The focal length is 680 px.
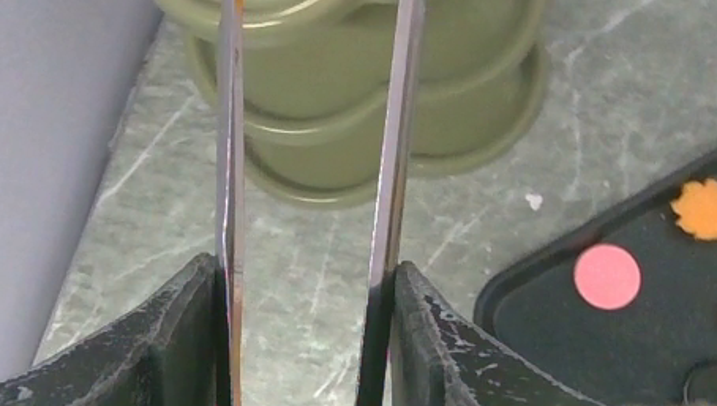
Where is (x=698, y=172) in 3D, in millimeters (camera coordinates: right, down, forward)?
(235, -21, 477)

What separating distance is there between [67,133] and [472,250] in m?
0.319

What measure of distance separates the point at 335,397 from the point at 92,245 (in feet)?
0.735

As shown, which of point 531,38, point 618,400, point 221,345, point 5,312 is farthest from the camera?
point 5,312

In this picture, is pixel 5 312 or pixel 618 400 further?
pixel 5 312

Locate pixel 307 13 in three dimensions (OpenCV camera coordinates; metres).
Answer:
(-0.021, -0.077, 0.275)

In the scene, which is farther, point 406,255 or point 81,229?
point 81,229

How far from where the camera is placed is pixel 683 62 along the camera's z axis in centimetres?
51.0

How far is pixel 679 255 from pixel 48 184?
1.525 ft

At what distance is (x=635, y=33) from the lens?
0.518m

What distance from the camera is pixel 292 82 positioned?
39.5 cm

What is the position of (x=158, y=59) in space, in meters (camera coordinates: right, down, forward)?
(-0.165, -0.119, 0.556)

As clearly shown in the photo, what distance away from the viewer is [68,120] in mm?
512

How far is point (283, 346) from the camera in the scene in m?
0.502

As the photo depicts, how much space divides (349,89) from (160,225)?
221 millimetres

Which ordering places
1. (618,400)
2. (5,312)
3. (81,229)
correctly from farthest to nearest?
(81,229), (5,312), (618,400)

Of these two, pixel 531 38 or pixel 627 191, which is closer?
pixel 531 38

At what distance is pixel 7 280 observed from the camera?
0.495m

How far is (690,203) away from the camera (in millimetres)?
477

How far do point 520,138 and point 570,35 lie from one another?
0.303ft

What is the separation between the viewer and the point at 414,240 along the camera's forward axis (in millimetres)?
507

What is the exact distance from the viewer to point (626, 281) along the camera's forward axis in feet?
1.576

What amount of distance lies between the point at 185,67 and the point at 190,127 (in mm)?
52
